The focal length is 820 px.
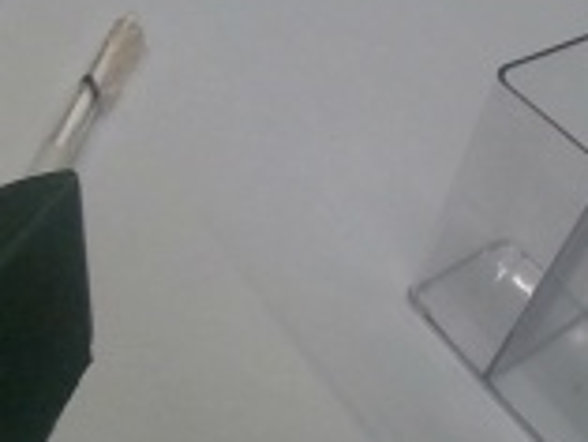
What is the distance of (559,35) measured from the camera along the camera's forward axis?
43.6cm

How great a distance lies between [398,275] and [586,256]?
9.2 cm

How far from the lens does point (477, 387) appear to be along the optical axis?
0.901 feet

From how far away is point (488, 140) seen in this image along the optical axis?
9.25 inches

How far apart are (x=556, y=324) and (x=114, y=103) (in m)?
0.195

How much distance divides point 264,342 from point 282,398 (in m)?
0.021

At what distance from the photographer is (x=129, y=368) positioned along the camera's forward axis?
0.840 feet

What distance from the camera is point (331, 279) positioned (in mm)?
294

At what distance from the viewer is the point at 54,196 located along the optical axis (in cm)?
8.4

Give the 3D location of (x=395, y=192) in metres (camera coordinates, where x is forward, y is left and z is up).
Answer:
(0.330, -0.041, 0.012)

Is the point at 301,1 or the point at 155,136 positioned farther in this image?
the point at 301,1

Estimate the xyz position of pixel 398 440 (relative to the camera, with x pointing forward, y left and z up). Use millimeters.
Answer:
(256, -33, -67)

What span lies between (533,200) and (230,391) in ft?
0.358

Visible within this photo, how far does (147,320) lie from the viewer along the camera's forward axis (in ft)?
0.884

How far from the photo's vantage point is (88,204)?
0.297 meters

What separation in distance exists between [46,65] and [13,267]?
0.949 ft

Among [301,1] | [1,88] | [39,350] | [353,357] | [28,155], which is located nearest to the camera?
[39,350]

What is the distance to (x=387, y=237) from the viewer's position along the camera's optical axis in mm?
312

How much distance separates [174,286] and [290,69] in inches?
5.35

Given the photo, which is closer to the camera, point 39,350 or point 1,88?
point 39,350

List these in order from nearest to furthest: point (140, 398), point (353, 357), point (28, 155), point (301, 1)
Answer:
point (140, 398) < point (353, 357) < point (28, 155) < point (301, 1)

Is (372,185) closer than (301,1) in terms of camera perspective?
Yes

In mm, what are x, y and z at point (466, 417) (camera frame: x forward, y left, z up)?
(266, -56, -63)
